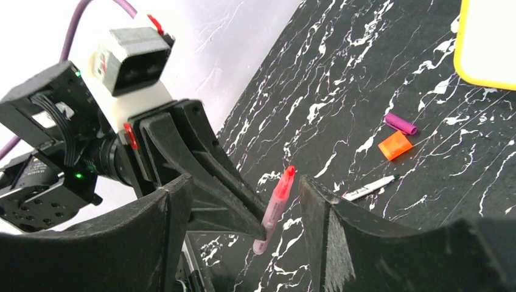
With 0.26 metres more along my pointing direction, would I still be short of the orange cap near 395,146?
No.
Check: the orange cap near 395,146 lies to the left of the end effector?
No.
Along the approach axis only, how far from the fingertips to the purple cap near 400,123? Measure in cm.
Approximately 14.6 centimetres.
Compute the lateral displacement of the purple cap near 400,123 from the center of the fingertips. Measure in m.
Estimate: 0.185 metres right.
